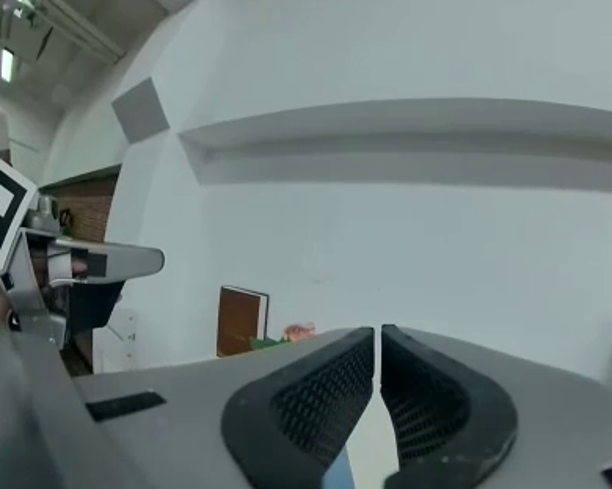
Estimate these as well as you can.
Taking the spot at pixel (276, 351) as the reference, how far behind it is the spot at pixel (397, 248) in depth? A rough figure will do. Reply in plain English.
The depth gap between the spot at pixel (276, 351) and the farther spot at pixel (397, 248) is 470 mm.
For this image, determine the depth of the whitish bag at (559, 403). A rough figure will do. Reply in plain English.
There isn't a whitish bag in this view.
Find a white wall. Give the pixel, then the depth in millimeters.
(498, 229), 443 mm
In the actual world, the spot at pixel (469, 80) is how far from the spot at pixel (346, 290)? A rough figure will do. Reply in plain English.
The direct distance between the spot at pixel (469, 80) and the spot at pixel (346, 290) works out to 598 mm.
